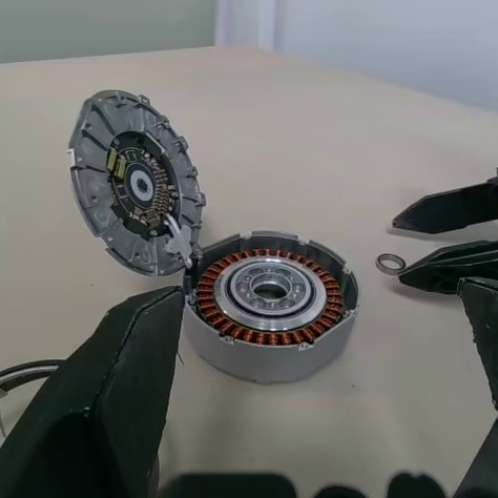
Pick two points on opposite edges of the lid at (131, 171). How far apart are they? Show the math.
Actual size ≈ 8.4 cm
Edge pixels: (103, 92), (168, 273)
Apparent size = √((168 - 103)² + (273 - 92)²) = 192 px
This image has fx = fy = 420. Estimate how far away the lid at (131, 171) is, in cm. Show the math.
Distance from the camera = focal length · actual size / apparent size = 420 · 8.4 / 192 = 18.4 cm
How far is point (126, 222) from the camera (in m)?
0.178
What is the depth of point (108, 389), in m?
0.061
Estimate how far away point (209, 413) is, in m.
0.168
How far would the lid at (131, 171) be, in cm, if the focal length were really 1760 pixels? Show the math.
Distance from the camera = focal length · actual size / apparent size = 1760 · 8.4 / 192 = 77.0 cm
